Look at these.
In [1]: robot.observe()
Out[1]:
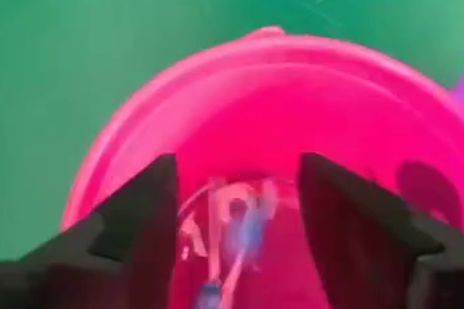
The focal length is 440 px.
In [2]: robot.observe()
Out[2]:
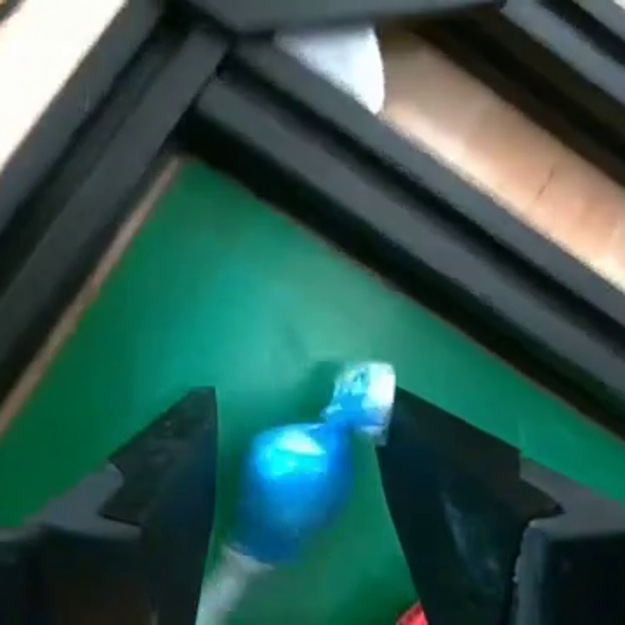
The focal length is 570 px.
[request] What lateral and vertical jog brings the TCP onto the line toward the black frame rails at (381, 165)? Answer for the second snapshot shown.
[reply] Right 1.5 cm / up 4.5 cm
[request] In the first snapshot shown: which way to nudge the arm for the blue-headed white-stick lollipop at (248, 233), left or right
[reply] Right
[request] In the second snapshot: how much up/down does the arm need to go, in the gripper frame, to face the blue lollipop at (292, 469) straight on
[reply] Down 0.5 cm
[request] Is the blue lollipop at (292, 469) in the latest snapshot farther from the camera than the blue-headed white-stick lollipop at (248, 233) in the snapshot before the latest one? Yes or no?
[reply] No
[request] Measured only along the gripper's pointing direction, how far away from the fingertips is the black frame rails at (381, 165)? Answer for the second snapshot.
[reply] Approx. 1.7 cm
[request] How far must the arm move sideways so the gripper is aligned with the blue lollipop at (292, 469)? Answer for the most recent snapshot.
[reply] Left 0.3 cm
